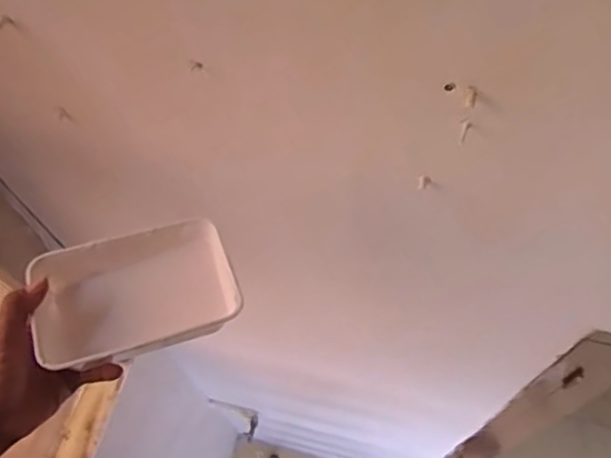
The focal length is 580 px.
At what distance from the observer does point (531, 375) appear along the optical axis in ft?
3.432

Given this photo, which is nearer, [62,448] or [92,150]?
[92,150]

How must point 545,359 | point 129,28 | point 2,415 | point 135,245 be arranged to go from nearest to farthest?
point 2,415 < point 135,245 < point 129,28 < point 545,359

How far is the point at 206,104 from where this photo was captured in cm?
63.9

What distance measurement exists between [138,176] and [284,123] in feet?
0.780

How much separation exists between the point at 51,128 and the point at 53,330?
0.313 m

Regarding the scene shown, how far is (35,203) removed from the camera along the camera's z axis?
858mm

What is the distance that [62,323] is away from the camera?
518mm

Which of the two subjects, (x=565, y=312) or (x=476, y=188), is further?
(x=565, y=312)

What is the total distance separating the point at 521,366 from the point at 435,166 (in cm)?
60.3

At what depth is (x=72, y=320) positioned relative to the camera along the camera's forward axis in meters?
0.521

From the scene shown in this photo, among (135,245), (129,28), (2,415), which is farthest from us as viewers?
(129,28)

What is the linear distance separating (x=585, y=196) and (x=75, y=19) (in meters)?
0.548

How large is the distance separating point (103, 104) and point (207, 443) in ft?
7.281

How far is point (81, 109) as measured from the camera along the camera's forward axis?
0.679 m

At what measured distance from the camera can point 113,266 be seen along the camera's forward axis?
543 mm

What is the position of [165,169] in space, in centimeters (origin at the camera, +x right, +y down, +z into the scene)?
(-17.8, -7.6, 73.3)

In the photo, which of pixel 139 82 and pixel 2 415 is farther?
pixel 139 82

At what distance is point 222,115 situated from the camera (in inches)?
25.43

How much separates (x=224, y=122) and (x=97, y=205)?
0.272 metres

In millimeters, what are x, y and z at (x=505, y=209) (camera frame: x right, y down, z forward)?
(216, -21, 620)

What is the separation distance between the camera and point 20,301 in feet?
1.546

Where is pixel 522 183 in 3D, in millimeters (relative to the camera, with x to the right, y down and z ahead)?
(217, -46, 574)
